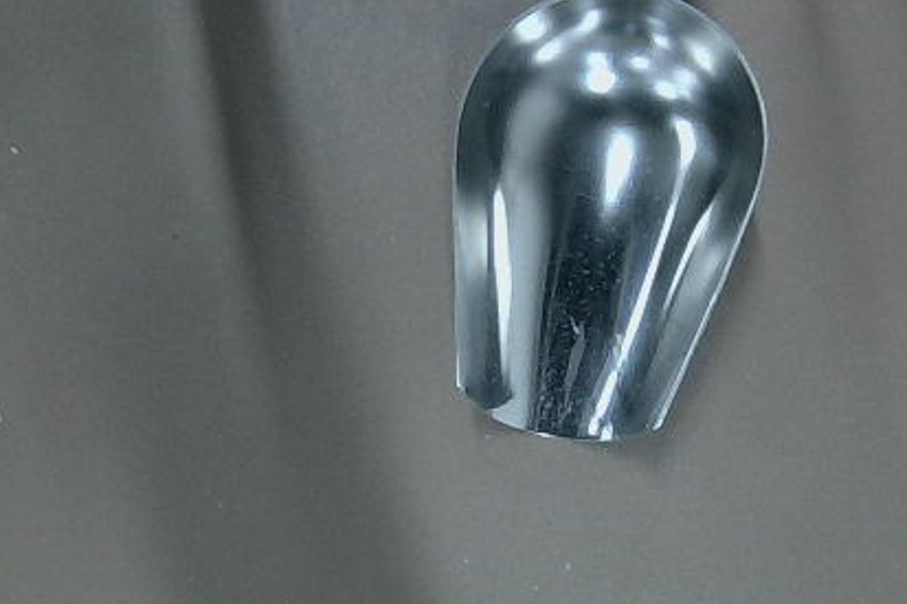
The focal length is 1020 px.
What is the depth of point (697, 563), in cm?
35.7
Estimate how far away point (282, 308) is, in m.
0.36
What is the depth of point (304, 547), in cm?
36.1
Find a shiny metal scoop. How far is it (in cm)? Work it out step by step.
Pixel: (611, 244)
Edges: (460, 118), (763, 156)
Size in pixels = sqrt((763 - 460)^2 + (156 - 118)^2) = 305 px
Real size: about 9.8 cm
Distance = focal length * real size / size in pixels = 1020 * 9.8 / 305 = 32.8 cm
